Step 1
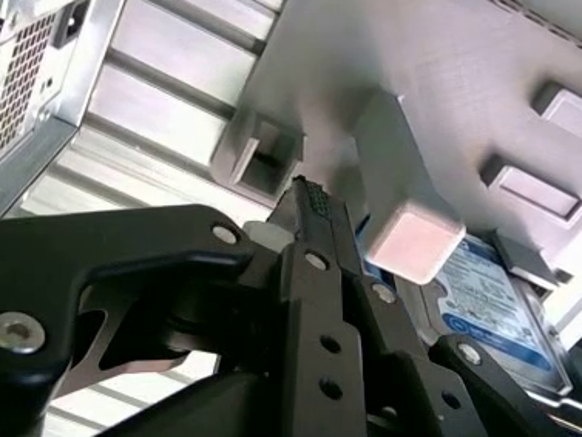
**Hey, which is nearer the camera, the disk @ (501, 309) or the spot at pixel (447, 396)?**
the spot at pixel (447, 396)

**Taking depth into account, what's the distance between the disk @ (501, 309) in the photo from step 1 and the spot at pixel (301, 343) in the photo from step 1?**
~23.6 centimetres

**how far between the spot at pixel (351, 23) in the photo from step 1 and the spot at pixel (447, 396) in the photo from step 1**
~25.7 centimetres

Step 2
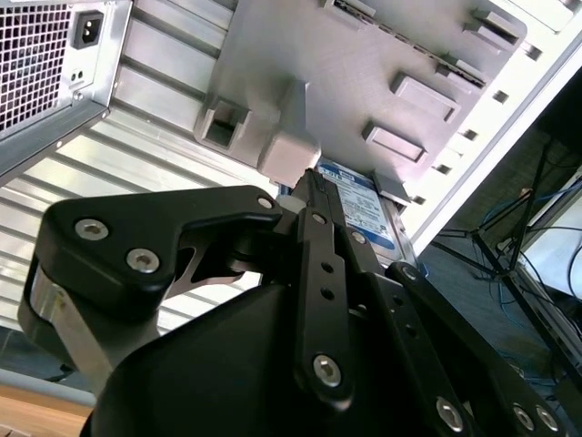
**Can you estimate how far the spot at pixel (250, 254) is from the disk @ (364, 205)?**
~19.4 centimetres

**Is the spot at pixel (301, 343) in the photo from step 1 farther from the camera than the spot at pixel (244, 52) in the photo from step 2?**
no

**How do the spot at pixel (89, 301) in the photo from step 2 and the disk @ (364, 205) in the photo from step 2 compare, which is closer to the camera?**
the spot at pixel (89, 301) in the photo from step 2

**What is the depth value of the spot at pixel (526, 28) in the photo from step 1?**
~31.8 centimetres

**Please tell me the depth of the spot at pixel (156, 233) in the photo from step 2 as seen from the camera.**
~8.1 centimetres

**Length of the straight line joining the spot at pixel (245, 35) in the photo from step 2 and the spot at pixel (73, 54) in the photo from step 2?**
~12.7 centimetres

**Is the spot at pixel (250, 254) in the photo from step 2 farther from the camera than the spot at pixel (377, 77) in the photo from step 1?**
no

